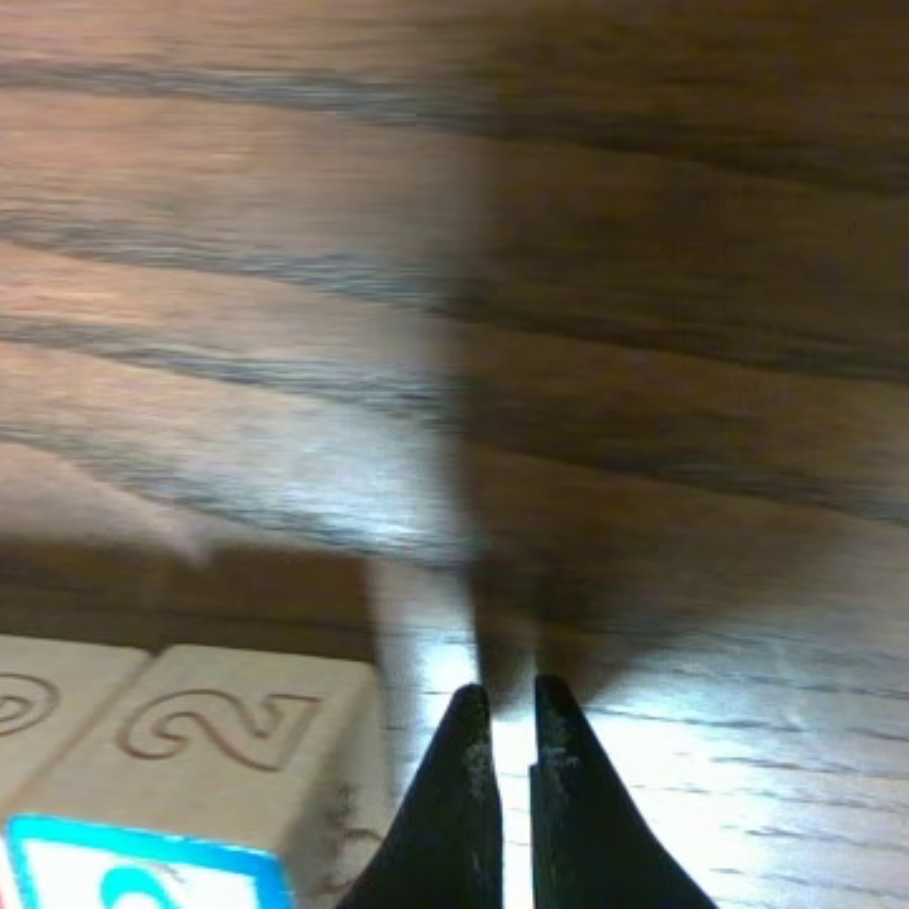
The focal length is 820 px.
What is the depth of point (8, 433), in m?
0.100
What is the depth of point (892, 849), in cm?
9.8
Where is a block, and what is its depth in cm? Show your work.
Position in the image: (208, 806)
Edge pixels: (44, 777), (385, 777)
Size in the image = 385 - 44 = 341 px
Real size ~ 3.7 cm
Distance = focal length * real size / size in the image = 820 * 3.7 / 341 = 8.9 cm
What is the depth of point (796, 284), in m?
0.079
